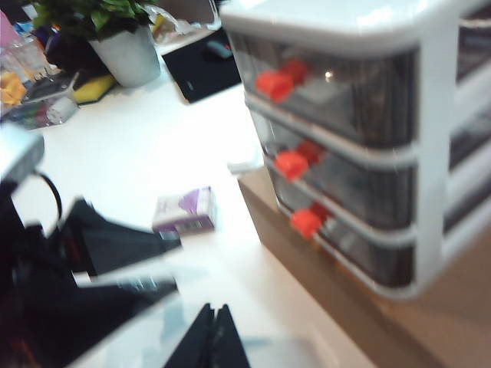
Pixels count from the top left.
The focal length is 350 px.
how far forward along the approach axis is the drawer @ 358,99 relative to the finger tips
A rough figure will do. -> Close to 0.08 m.
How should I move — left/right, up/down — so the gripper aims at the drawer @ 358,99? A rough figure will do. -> Slide 0.05 m right and 0.03 m up.
